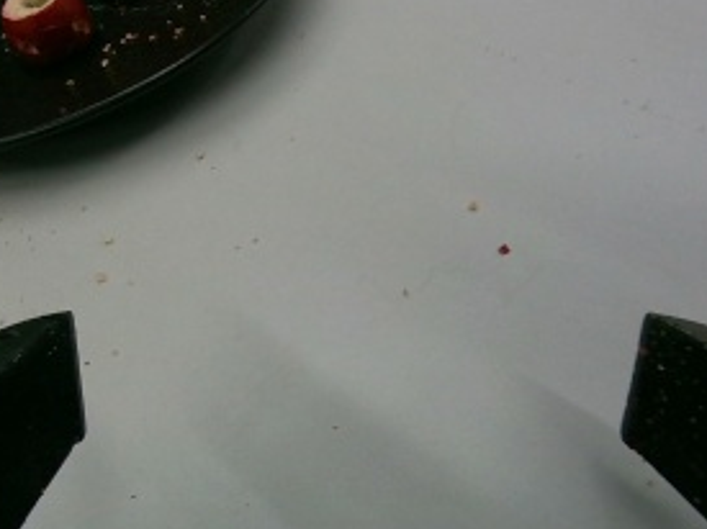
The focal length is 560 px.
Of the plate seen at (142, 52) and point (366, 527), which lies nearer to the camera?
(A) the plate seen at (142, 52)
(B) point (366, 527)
B
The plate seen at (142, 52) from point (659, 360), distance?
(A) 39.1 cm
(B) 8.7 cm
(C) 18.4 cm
C
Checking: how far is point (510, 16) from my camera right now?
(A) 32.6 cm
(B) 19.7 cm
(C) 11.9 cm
B
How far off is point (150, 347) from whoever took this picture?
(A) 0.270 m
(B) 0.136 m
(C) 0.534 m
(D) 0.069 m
B
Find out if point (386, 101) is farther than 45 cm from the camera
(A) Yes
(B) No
B
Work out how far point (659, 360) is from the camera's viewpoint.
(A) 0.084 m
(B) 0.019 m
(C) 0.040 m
A
